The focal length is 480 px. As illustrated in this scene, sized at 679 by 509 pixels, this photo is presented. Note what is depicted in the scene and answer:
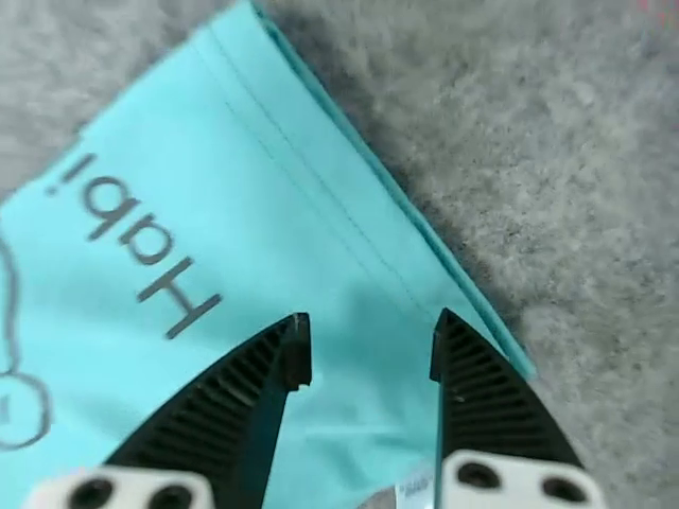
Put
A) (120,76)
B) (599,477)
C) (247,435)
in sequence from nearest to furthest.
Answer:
(247,435) < (120,76) < (599,477)

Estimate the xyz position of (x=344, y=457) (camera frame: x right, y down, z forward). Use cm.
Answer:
(0.6, 7.3, 16.9)

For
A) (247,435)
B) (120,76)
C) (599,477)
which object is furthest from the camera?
(599,477)

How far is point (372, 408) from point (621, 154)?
11.5 cm

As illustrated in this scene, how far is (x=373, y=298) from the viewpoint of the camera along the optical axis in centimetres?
15.9

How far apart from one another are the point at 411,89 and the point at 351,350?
3.38 inches

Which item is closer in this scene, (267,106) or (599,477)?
(267,106)

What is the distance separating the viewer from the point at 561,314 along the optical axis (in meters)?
0.165

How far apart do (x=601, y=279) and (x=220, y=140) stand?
13.3 centimetres

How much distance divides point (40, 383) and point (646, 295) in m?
0.209

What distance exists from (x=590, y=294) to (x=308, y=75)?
118mm

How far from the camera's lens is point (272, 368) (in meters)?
0.109

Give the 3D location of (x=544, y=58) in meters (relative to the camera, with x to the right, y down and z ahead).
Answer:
(0.067, -0.058, 0.149)

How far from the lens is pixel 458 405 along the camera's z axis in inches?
3.56

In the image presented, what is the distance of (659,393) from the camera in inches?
6.73

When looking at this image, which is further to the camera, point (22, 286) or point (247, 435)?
point (22, 286)

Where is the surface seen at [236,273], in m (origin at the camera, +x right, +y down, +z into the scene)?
(-0.030, 0.008, 0.158)

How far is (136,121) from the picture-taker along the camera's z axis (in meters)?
0.149

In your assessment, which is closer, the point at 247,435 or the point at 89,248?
the point at 247,435

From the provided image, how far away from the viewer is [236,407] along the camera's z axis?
9.5 cm

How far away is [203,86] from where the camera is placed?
14.7 centimetres

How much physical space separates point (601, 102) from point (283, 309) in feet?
0.393

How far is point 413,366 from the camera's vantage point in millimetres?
163
